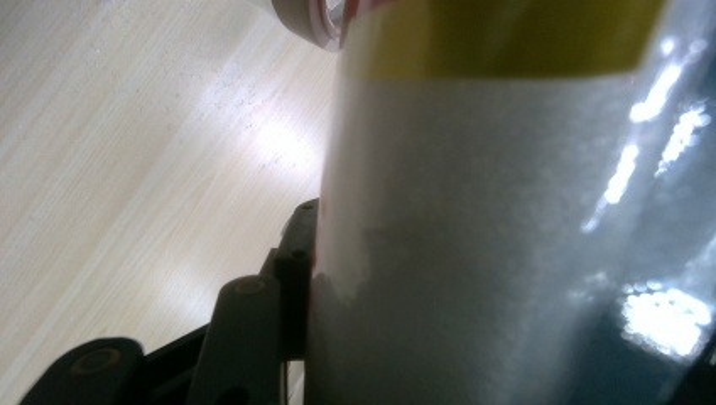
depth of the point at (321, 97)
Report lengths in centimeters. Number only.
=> 36.8
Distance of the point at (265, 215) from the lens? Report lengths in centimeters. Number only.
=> 43.4
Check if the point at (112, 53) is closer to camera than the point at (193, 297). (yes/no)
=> Yes.
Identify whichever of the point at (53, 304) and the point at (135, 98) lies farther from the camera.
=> point at (53, 304)
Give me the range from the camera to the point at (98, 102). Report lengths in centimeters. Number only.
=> 17.6
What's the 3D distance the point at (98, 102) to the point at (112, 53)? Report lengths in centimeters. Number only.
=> 2.5
